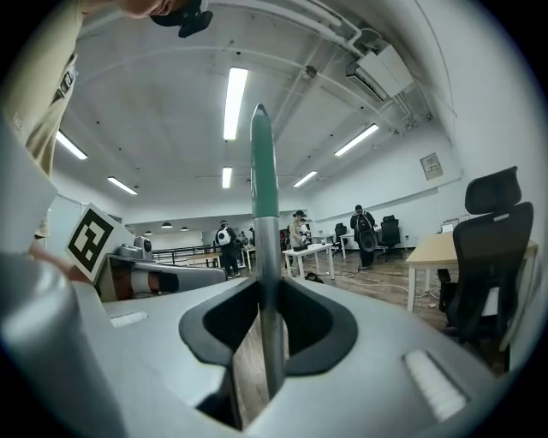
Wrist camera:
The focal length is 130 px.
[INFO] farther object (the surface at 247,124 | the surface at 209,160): surface at 209,160
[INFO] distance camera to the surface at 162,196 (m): 4.3
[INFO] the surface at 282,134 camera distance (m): 3.0
